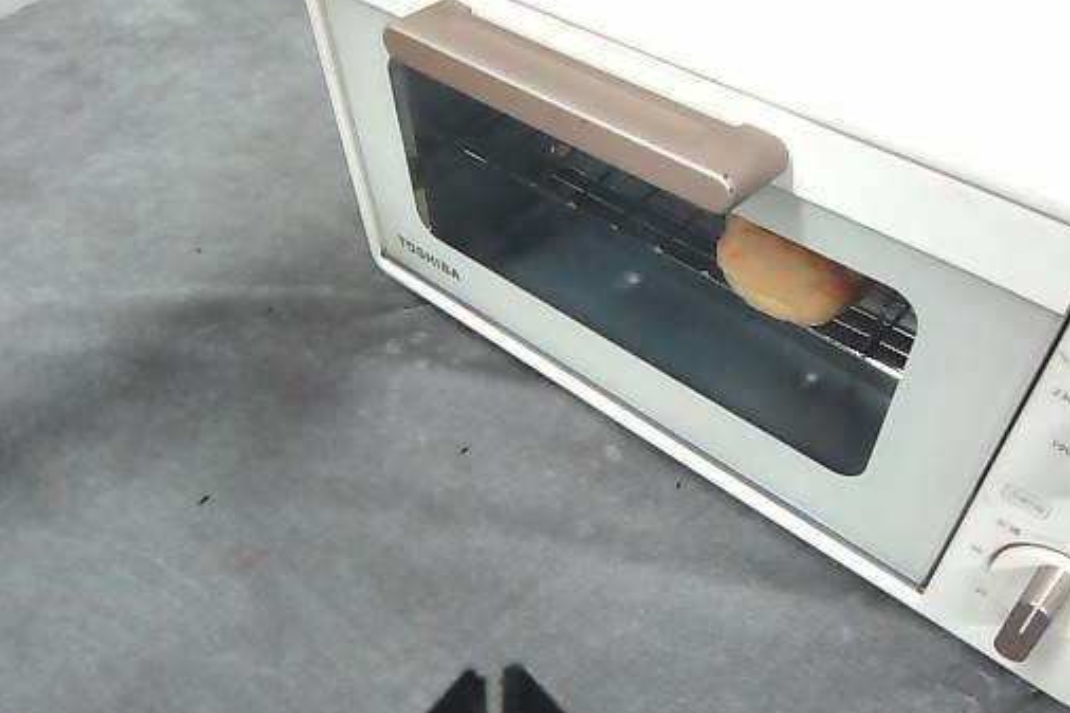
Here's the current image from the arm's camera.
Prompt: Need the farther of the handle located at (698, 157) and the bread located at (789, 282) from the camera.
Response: the bread

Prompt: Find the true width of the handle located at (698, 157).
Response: around 1.0 inches

